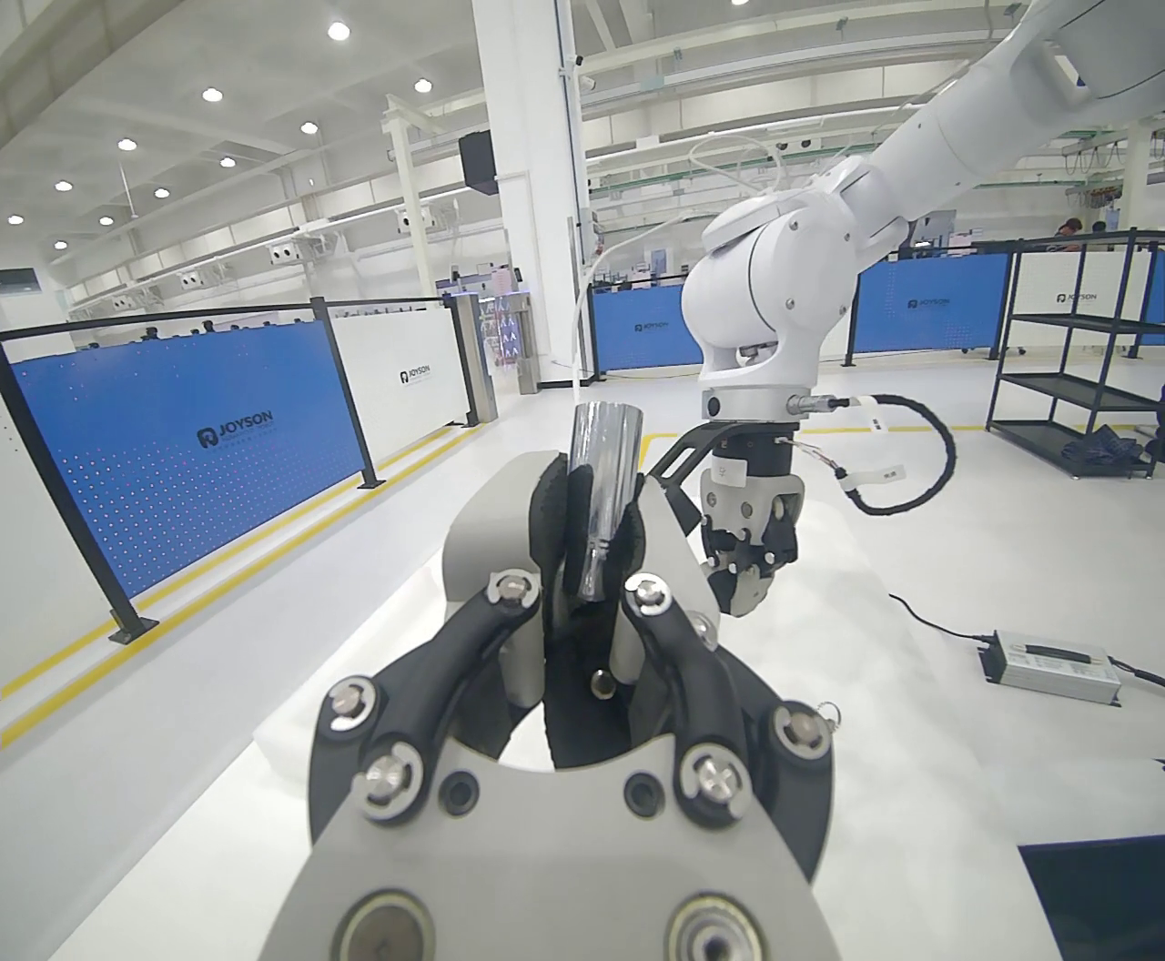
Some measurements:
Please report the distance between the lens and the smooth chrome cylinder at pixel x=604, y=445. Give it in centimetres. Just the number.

11.1

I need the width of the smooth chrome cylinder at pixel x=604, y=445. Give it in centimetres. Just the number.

1.5

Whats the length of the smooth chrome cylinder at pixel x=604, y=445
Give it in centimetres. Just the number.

5.1

